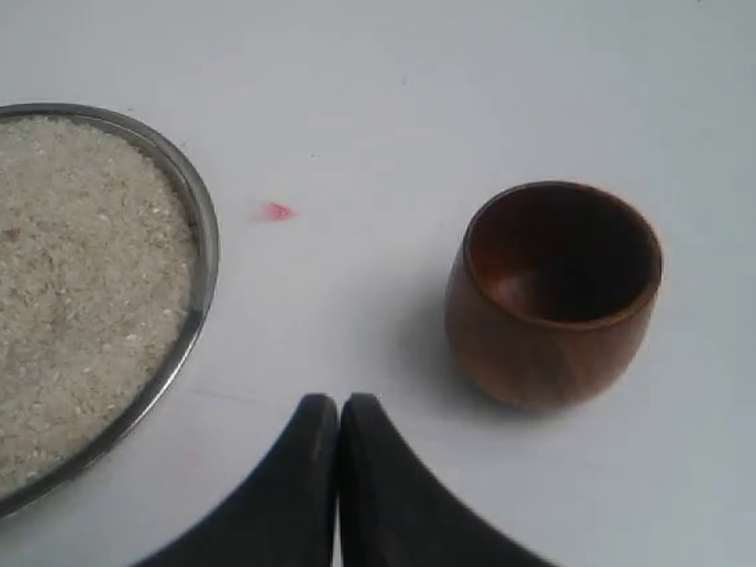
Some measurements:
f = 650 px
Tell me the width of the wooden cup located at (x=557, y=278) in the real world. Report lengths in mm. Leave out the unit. 68
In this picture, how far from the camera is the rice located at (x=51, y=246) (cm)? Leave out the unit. 32.1
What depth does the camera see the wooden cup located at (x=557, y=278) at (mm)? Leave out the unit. 272
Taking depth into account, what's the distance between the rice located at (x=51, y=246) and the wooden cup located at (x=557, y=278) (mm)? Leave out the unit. 235
